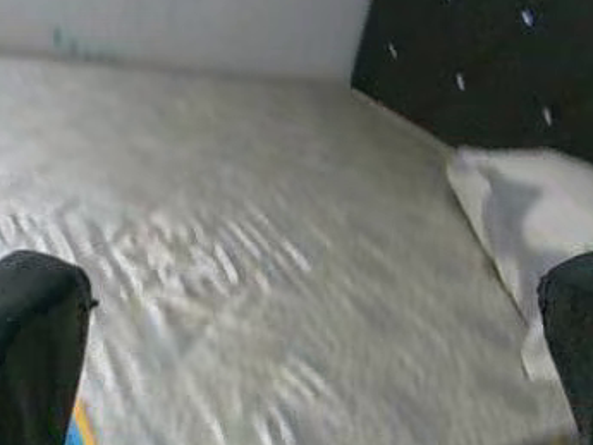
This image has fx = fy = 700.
camera to the surface at (121, 248) distance pls The camera is 88.1 centimeters from the surface at (121, 248).
When you look at this photo, can you tell me which of the two, the surface at (128, 351) or the surface at (550, 286), is positioned farther away from the camera that took it? The surface at (128, 351) is farther.
How far from the camera would you say the surface at (277, 210) is? The camera is 109.3 centimeters from the surface at (277, 210).
